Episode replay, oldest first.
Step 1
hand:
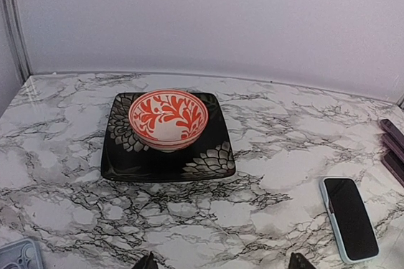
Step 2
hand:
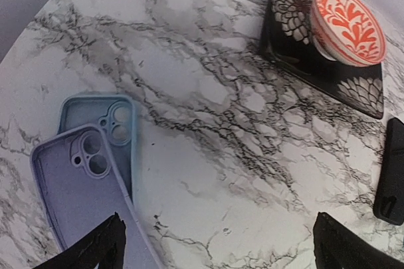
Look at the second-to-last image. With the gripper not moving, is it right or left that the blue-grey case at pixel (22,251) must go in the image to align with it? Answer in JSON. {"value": "right"}
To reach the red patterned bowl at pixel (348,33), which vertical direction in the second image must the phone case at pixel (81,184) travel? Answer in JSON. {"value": "up"}
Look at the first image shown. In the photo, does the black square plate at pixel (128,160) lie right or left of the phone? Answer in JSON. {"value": "left"}
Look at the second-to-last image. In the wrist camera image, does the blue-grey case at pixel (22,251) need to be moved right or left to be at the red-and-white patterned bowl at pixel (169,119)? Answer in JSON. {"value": "right"}
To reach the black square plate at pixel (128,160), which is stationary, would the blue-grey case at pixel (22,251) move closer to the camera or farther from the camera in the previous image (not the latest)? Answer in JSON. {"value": "farther"}
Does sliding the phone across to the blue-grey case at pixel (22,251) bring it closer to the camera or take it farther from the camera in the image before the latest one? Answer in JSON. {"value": "closer"}
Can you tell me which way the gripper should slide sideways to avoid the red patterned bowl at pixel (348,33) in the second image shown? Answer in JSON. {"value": "left"}
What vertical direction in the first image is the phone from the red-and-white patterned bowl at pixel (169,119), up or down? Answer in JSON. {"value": "down"}
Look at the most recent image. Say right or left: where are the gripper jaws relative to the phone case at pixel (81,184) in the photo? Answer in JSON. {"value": "right"}
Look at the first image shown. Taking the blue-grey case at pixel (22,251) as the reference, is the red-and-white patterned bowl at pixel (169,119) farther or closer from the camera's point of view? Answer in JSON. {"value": "farther"}
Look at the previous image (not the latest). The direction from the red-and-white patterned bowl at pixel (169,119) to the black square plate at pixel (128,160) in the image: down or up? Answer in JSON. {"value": "down"}
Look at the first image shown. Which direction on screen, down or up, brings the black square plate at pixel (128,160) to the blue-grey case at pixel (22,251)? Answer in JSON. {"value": "down"}
